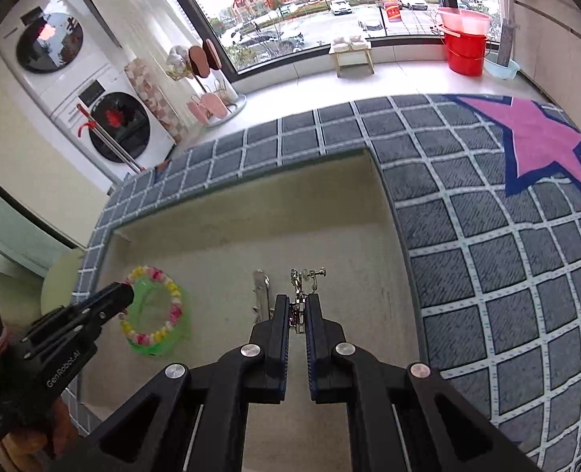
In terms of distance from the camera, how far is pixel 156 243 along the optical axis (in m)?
0.232

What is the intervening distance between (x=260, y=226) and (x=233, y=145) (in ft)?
0.452

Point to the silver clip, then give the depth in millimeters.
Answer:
(260, 292), 160 millimeters

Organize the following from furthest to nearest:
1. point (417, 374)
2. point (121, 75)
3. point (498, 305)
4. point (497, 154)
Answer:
point (121, 75)
point (497, 154)
point (498, 305)
point (417, 374)

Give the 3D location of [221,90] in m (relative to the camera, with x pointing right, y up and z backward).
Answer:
(-0.509, 1.065, -1.519)

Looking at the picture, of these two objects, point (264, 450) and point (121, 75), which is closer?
point (264, 450)

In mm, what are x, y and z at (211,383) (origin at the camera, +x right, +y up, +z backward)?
(-24, -44, -61)

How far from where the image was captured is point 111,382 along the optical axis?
0.169 metres

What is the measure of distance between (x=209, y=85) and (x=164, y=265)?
5.732 ft

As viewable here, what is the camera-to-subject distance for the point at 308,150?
0.226 meters

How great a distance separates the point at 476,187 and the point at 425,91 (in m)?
1.346

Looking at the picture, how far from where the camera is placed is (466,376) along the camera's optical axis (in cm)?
9.4

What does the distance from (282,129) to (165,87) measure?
1721 millimetres

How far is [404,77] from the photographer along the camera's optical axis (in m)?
1.172

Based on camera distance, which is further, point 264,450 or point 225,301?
point 225,301

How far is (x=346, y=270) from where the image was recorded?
6.01 inches

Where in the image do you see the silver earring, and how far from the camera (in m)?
(306, 278), 0.146 m

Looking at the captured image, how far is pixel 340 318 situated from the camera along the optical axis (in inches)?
5.45

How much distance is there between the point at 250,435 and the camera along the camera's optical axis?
11.5 cm
